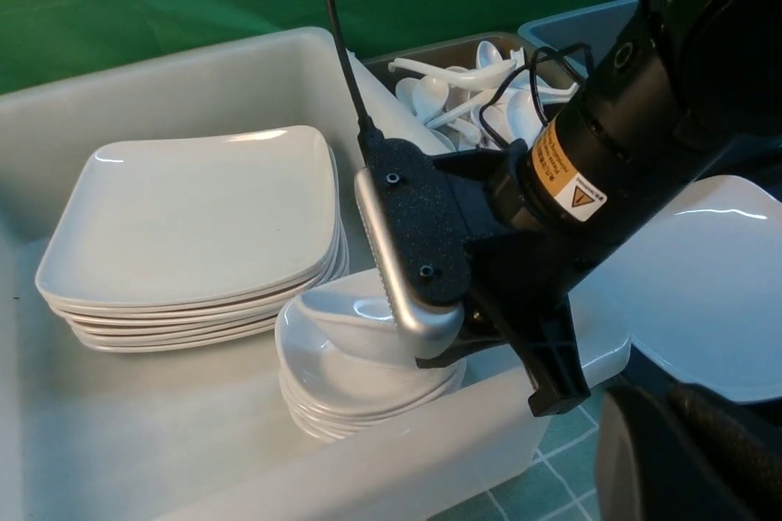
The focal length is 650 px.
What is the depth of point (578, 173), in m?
0.247
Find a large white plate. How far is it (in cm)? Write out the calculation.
Position in the image: (199, 219)
Endpoints: (55, 231), (335, 206)
Size in pixels = √((335 − 55)² + (231 − 206)²) = 281 px
Physical size ≈ 24.3 cm
Distance = focal length × physical size / size in pixels = 650 × 24.3 / 281 = 56.2 cm
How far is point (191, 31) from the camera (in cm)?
67.7
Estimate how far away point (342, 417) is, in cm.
42.9
